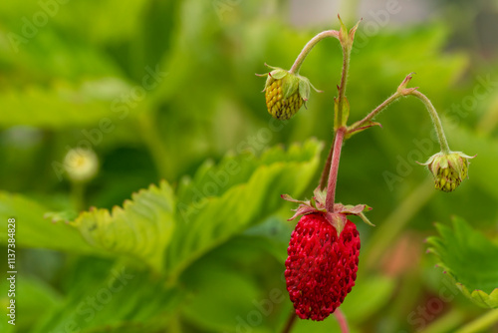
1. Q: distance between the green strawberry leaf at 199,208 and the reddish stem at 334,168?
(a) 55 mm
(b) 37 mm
b
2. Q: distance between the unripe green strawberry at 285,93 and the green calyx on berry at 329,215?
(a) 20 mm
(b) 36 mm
a
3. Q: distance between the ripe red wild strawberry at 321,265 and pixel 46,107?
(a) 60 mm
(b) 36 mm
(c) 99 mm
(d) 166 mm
c
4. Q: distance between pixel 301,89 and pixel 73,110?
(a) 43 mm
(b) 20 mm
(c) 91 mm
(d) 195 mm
c
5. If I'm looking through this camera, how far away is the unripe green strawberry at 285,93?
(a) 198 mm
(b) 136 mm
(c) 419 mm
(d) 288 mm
b
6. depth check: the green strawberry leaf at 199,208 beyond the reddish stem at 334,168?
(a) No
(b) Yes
b
